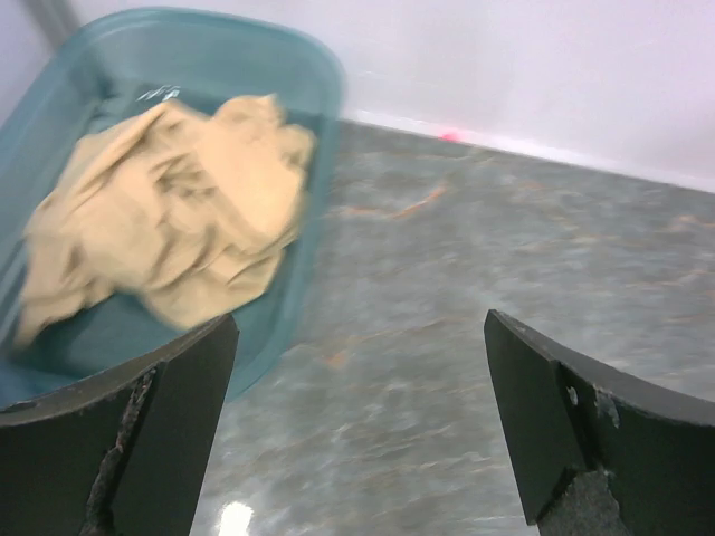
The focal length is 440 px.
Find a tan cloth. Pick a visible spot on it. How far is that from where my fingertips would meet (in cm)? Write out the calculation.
Where the fingertips would meet: pixel (358, 324), depth: about 14.9 cm
Tan cloth: pixel (172, 207), depth: about 34.5 cm
Ahead = object depth - fingertip depth = 34.5 - 14.9 = 19.6 cm
Right of the fingertips: about -15.0 cm
Down from the fingertips: about -6.8 cm
Straight-line distance = sqrt(ahead^2 + right^2 + down^2) = sqrt(19.6^2 + (-15.0)^2 + (-6.8)^2) = 25.6 cm
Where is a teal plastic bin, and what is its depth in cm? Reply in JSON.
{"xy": [132, 58], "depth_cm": 43.9}
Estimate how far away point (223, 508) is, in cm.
30.8
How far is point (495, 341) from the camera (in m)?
0.138
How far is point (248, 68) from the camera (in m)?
0.428
